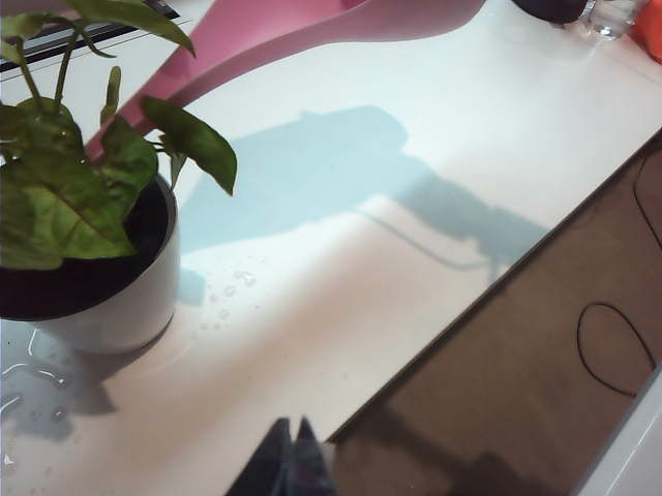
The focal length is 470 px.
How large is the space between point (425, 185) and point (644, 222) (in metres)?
1.179

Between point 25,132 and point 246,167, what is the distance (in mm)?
313

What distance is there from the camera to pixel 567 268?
1.277 m

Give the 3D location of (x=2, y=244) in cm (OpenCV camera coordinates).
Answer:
(-14.7, -0.2, 20.6)

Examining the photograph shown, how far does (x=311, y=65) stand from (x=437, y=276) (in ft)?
1.185

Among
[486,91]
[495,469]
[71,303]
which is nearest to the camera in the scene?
[71,303]

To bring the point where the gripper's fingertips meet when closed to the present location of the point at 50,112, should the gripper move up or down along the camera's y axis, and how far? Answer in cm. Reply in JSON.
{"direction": "up", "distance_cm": 10.5}

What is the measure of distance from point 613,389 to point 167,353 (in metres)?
1.080

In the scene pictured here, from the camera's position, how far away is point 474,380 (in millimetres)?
1062

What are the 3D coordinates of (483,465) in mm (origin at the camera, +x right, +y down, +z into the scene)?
(294, 443, 965)

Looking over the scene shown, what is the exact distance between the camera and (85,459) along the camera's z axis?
343mm

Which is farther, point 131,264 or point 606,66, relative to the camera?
point 606,66

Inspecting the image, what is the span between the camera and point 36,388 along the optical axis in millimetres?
366

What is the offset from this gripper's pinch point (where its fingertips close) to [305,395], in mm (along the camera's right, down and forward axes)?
(-19, 84, 296)

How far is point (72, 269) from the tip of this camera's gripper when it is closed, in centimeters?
24.8

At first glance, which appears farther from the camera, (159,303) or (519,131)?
(519,131)

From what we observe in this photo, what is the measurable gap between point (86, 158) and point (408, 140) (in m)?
0.427

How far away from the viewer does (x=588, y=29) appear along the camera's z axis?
82.5 centimetres

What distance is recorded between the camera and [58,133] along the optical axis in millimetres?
228

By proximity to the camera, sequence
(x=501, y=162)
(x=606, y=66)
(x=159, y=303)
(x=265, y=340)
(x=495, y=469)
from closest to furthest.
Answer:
(x=159, y=303)
(x=265, y=340)
(x=501, y=162)
(x=606, y=66)
(x=495, y=469)

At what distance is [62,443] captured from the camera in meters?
0.347

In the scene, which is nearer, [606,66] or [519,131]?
[519,131]

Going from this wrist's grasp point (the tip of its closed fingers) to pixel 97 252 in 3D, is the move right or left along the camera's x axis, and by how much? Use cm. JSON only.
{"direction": "left", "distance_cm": 10.1}

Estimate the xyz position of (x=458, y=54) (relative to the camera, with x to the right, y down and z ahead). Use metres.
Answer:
(0.182, -0.299, 0.721)

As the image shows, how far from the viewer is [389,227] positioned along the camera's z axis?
0.506 m

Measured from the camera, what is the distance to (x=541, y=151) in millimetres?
615

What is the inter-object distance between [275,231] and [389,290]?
13.1 cm
